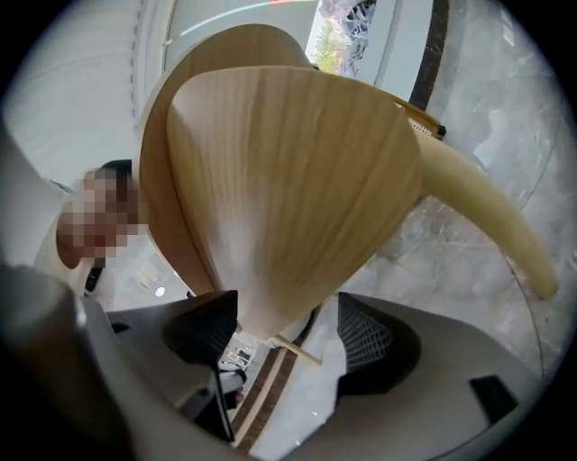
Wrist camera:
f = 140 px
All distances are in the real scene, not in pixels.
measured distance the spot at pixel (355, 277) to the spot at pixel (357, 284): 55 mm
the spot at pixel (325, 314) depth from viewpoint: 787 mm
3D dist the spot at pixel (381, 284) to the spot at pixel (325, 314): 476 mm
more remote of the spot at pixel (372, 265) and the spot at pixel (381, 284): The spot at pixel (372, 265)
viewer distance to the spot at pixel (319, 344): 657 mm
